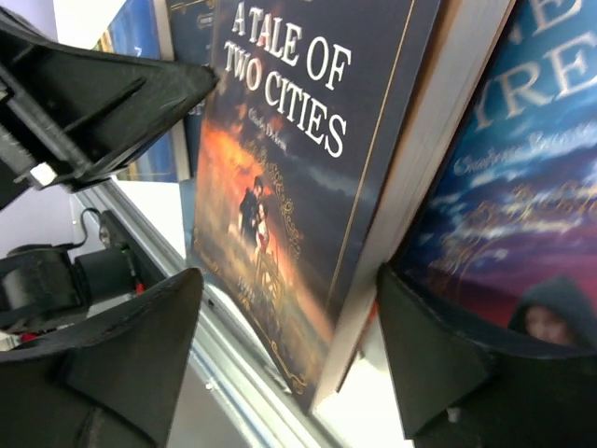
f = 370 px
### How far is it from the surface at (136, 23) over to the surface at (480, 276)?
Approximately 0.291 metres

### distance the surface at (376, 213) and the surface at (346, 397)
Approximately 0.163 metres

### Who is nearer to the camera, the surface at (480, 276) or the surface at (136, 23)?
The surface at (480, 276)

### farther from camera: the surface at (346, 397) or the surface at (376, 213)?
The surface at (346, 397)

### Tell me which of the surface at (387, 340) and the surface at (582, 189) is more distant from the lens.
The surface at (387, 340)

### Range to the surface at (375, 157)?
Approximately 0.114 metres

